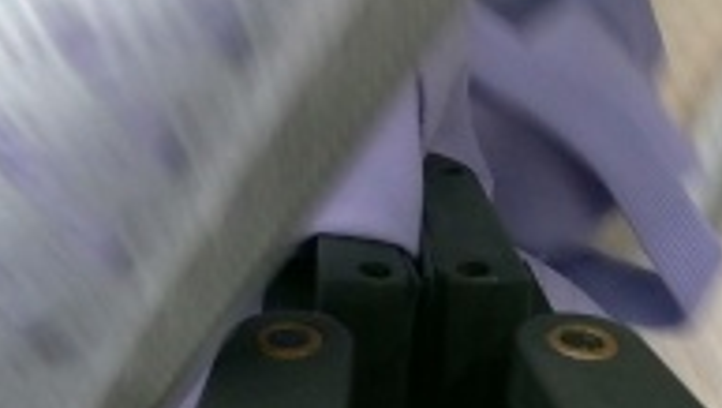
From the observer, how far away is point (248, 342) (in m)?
0.074

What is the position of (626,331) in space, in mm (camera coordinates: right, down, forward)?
(25, 12, 77)

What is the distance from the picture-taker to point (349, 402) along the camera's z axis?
0.066 meters

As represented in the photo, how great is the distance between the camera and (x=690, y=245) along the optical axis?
0.122 metres

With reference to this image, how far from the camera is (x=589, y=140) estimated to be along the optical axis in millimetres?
125

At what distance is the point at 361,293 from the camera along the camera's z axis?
0.263 feet

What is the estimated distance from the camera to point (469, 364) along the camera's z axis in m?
0.080

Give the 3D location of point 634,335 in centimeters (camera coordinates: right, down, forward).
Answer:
(2.5, 1.2, 7.6)

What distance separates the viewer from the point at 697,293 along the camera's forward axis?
127 millimetres

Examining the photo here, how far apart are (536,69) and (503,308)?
0.059 m

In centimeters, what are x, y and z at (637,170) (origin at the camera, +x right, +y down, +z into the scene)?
(4.1, -0.5, 12.3)

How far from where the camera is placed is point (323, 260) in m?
0.085

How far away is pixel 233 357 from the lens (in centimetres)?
7.2
